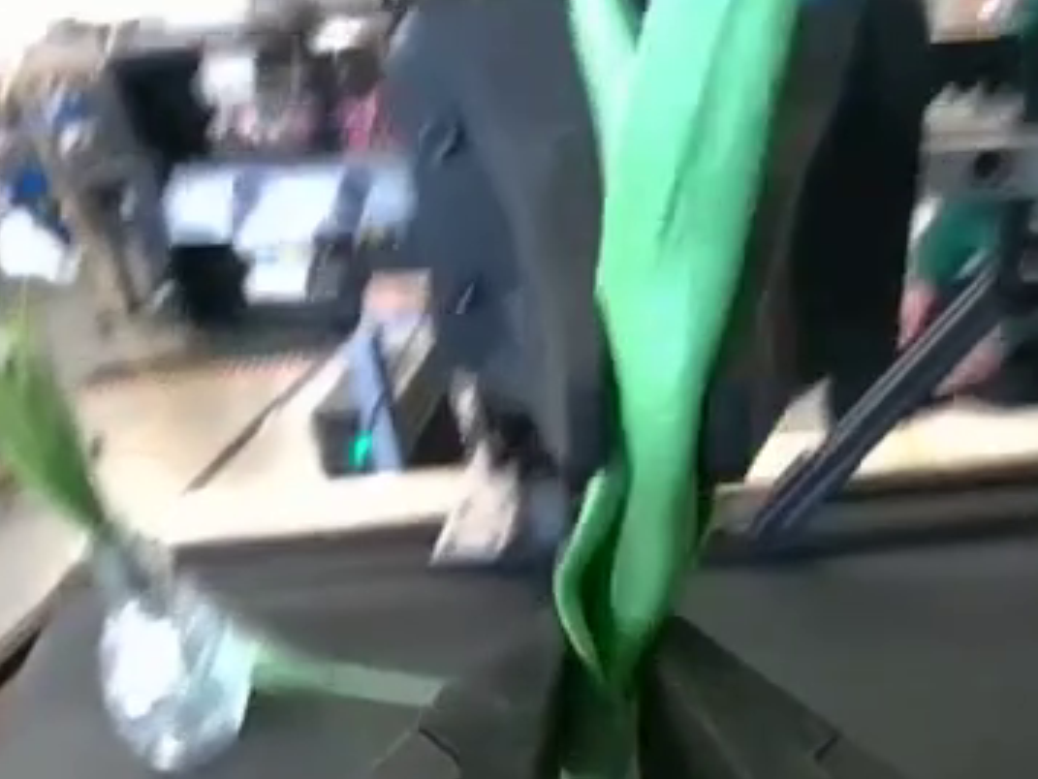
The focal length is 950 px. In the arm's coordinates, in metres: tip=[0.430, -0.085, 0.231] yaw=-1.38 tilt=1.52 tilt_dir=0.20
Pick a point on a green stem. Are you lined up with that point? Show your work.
Green stem: at (597, 649)
Going straight down, the gripper lands at: (605, 662)
Gap right in the picture ≈ 0.000 m
Gap up in the picture ≈ -0.012 m
Picture right, in the arm's axes = (cos(yaw), sin(yaw)) = (cos(-1.38), sin(-1.38)) = (0.190, -0.982)
Picture up, in the arm's axes = (-sin(yaw), cos(yaw)) = (0.982, 0.190)
Move = gap right * picture right + gap up * picture up = 0.000 * (0.190, -0.982) + (-0.012) * (0.982, 0.190) = (-0.012, -0.002) m
Target = tip + move = (0.430, -0.085) + (-0.012, -0.002) = (0.418, -0.087) m
Length of the move = sqrt((-0.012)^2 + (-0.002)^2) = 0.012 m
Lined up (within 0.02 m)? 0.012 < 0.02, so yes
